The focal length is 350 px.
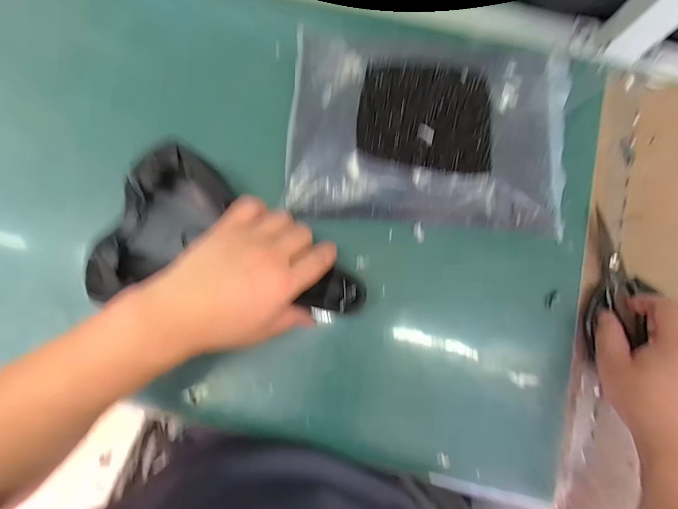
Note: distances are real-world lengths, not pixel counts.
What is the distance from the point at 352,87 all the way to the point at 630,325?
1.260ft

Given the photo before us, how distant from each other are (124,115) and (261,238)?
31.0 cm

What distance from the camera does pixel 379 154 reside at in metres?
0.353

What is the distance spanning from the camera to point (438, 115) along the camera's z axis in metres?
0.354

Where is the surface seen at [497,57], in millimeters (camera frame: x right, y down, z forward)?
(168, -209, 368)

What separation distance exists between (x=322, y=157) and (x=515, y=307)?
26.0 centimetres

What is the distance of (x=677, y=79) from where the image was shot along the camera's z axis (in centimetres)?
41.3

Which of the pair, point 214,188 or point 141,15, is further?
point 141,15

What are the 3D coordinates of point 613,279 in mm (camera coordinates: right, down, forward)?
(293, 27, 371)

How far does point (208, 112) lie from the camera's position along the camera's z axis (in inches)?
19.04

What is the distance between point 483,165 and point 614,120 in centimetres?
19.1

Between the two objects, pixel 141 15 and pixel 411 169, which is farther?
pixel 141 15

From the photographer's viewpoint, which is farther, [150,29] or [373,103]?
[150,29]

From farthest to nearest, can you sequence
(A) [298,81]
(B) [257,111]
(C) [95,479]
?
(C) [95,479], (B) [257,111], (A) [298,81]

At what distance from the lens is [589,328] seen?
0.363m

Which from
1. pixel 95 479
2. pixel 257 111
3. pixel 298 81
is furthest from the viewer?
pixel 95 479

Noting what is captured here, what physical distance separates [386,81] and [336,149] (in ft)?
0.292

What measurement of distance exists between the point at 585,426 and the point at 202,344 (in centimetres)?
38.0

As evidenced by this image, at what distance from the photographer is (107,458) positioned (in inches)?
24.04

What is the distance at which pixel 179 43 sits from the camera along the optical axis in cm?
44.1

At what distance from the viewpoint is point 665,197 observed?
396 mm

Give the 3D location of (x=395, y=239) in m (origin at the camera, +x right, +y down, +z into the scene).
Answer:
(0.062, -0.016, 0.377)

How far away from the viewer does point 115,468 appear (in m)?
0.614
